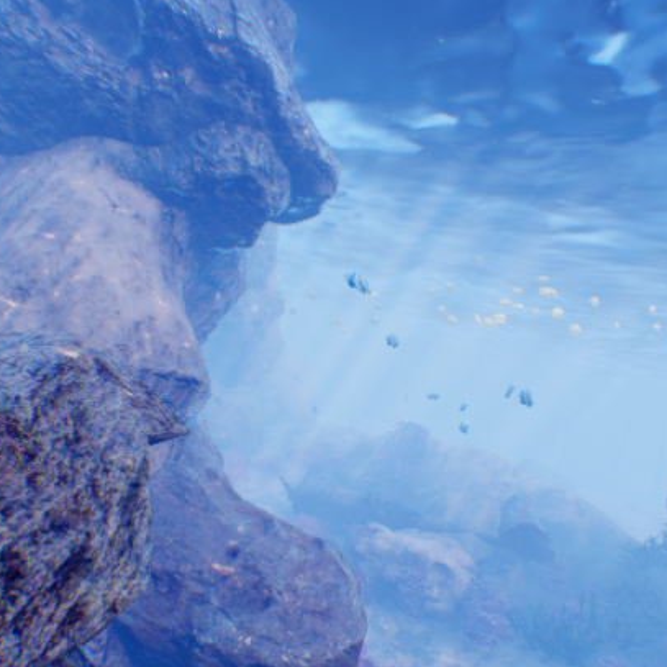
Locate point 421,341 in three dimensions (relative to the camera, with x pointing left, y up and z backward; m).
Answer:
(-13.38, -1.63, -77.02)

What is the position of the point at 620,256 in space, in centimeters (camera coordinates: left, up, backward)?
(-1174, 306, -2075)

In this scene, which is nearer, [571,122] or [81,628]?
[81,628]

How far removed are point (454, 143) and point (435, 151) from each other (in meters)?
0.94

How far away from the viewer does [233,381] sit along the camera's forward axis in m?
29.8

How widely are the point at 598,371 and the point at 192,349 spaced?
61.6 metres

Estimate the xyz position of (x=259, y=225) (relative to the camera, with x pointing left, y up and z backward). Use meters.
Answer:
(1.45, 2.14, -11.60)

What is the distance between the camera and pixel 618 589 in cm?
1467

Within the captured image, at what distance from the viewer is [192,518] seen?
8008 millimetres

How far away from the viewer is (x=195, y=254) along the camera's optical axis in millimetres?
12216

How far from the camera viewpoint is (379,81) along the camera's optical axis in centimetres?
1371

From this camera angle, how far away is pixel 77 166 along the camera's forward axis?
10.3 meters

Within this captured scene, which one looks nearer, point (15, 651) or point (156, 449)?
point (15, 651)

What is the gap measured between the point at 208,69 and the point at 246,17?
1.17 meters

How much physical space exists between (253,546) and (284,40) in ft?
33.1

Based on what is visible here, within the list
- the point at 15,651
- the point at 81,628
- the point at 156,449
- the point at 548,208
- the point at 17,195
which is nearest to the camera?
the point at 15,651

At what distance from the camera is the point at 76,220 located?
31.4 feet

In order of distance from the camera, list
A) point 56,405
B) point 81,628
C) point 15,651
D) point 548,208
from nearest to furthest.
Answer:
point 15,651
point 81,628
point 56,405
point 548,208

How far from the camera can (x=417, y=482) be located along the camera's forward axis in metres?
24.8

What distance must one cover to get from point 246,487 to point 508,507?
39.1 feet

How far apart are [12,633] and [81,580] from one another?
51 centimetres

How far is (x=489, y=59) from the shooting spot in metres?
11.7
